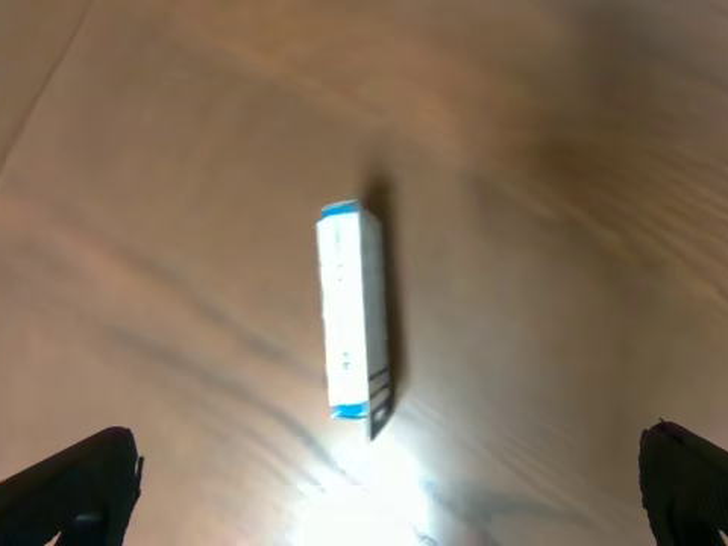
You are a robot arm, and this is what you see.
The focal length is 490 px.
From the lens, the box near (351,310) is about 30.7 cm away.
The surface at (229,392) is at a depth of 38.9 cm.
The estimated depth of the surface at (12,70) from the camera is 45.1 cm.
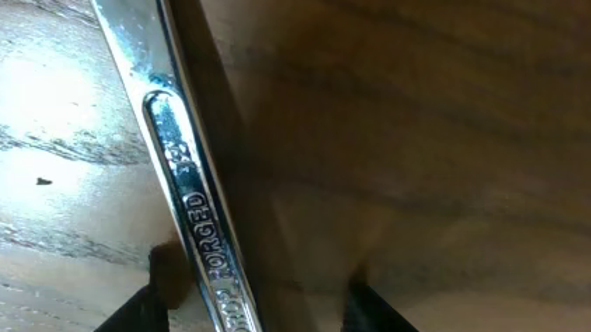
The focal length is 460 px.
From the lens, the long chrome steel wrench near (195,213) is about 8.1 cm away.
The surface at (534,56) is at a depth of 7.0 cm.
The estimated depth of the surface at (81,160) from the camera is 7.8 cm.
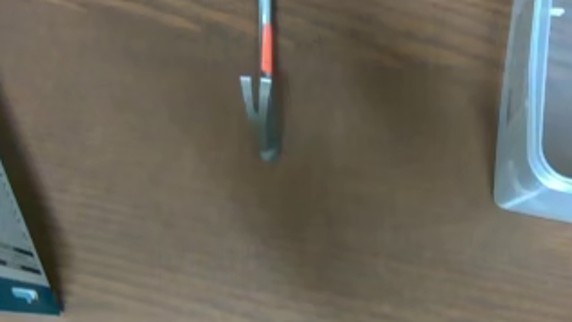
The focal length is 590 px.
From the lens, the surface at (165,143) is about 37.5 cm away.
The surface at (448,236) is at a depth of 35.4 cm.
The estimated depth of the surface at (58,216) from the camera is 36.2 cm.
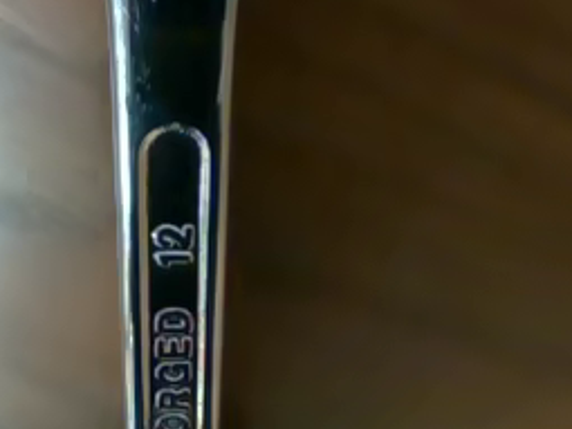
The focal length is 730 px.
From the lens, the wrench near (171,333) is about 7.1 cm away.
The surface at (346,380) is at a depth of 8.4 cm.
The estimated depth of the surface at (162,212) from the camera is 6.7 cm.
